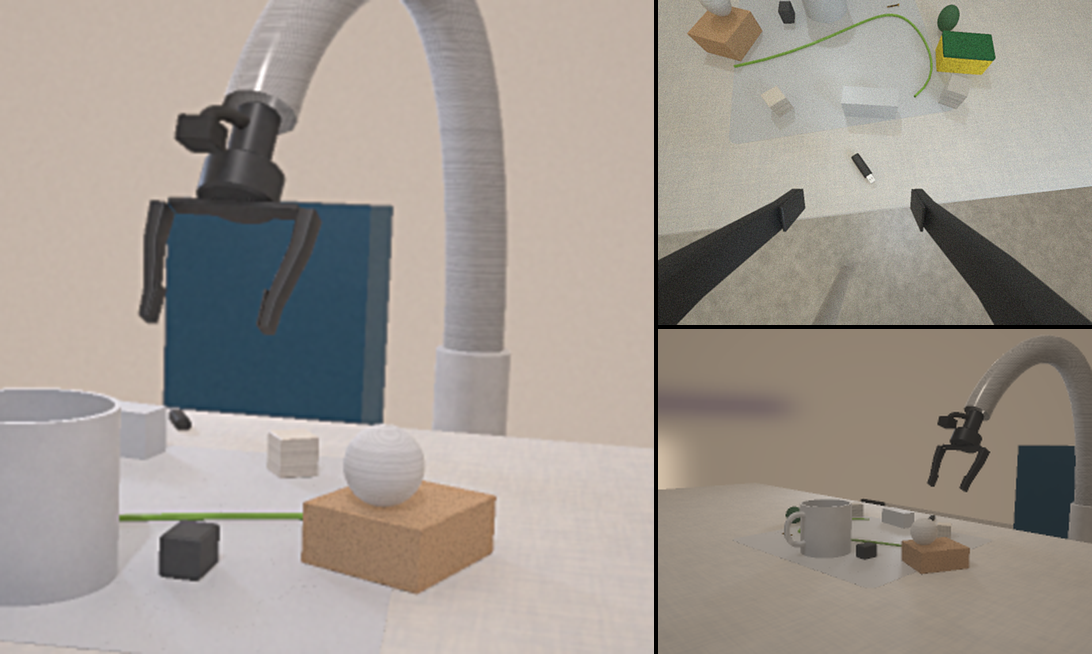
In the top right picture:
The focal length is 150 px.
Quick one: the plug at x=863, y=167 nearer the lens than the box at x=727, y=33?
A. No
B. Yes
B

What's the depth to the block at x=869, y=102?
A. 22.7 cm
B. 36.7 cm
A

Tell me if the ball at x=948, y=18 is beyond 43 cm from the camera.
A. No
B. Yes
A

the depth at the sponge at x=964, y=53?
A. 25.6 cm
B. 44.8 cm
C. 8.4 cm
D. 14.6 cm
A

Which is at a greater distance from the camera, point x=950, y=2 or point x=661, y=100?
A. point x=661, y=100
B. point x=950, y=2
B

